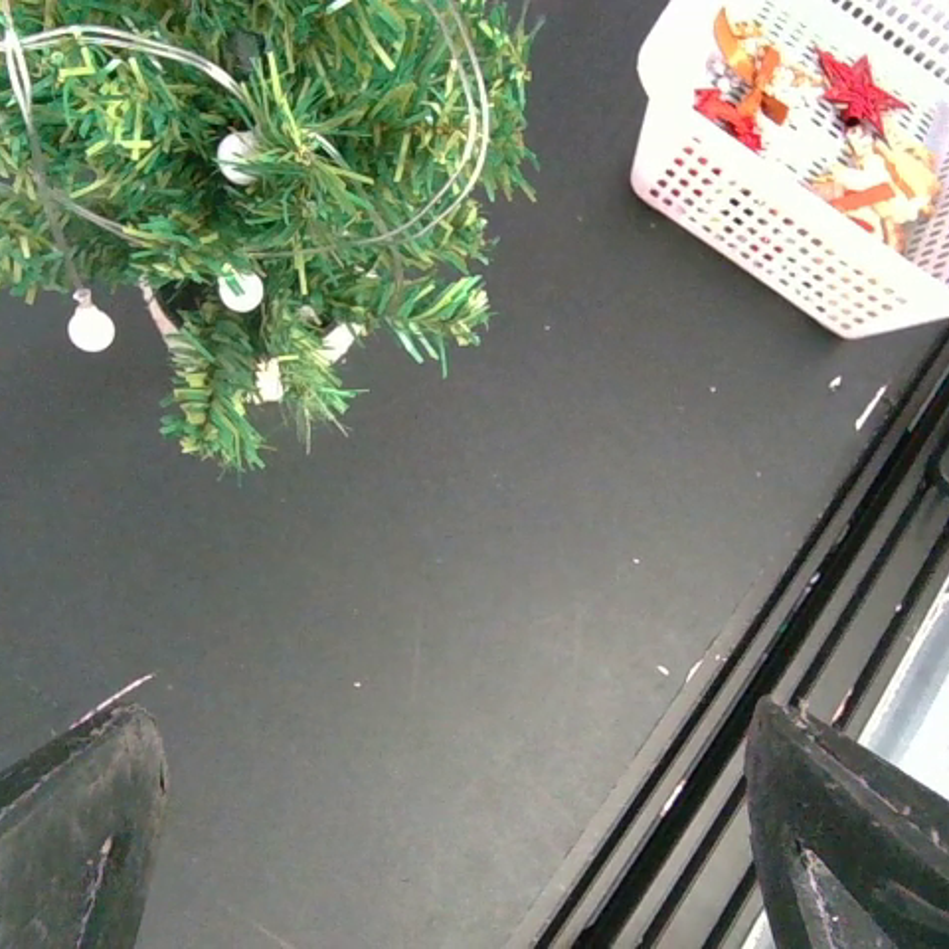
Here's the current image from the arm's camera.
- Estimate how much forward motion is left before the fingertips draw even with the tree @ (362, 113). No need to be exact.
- The tree is 18 centimetres ahead.
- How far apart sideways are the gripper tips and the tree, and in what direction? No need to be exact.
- My estimate is 3 centimetres left.
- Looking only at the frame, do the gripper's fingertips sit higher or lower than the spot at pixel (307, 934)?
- In the frame, the gripper's fingertips appear higher than the spot at pixel (307, 934).
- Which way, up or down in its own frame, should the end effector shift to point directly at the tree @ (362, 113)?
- Move up.
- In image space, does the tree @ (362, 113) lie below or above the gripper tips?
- In the shot, the tree @ (362, 113) is above the gripper tips.
